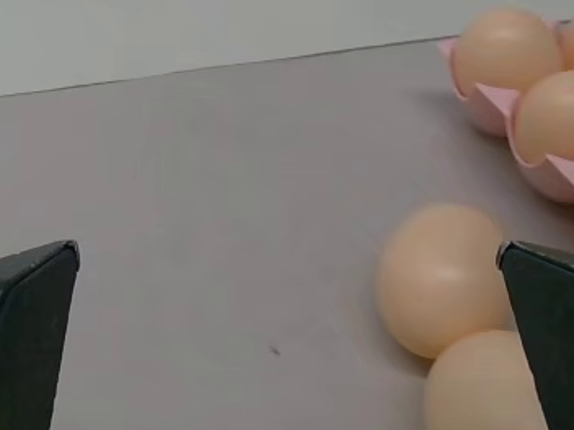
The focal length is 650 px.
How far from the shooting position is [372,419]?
0.168 m

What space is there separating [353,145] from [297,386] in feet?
0.385

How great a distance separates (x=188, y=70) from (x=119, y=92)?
36 millimetres

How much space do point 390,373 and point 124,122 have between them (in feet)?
0.513

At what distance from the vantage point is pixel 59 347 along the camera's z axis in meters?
0.089

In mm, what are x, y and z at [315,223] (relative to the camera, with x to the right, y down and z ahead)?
(10, 3, 226)

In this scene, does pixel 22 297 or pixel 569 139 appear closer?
pixel 22 297

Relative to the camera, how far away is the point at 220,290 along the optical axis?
20.1cm

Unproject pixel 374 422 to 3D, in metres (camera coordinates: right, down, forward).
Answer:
(0.022, 0.054, 0.167)

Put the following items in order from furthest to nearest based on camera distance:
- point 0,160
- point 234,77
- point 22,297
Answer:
1. point 234,77
2. point 0,160
3. point 22,297

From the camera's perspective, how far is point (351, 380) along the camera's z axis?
0.583 feet

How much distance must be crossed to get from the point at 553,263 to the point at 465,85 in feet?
0.587

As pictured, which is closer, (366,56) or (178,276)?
(178,276)

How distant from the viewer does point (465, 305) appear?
172 millimetres

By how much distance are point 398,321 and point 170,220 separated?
0.089 meters

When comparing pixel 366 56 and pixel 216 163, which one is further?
pixel 366 56

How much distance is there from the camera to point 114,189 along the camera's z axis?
235mm

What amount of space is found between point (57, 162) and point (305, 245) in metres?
0.105

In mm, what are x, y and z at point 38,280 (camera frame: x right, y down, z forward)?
(-32, 9, 81)

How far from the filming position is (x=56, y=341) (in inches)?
3.46

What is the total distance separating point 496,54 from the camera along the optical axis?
0.817 feet

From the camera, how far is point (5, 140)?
0.257 metres

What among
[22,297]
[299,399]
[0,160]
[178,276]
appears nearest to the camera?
[22,297]
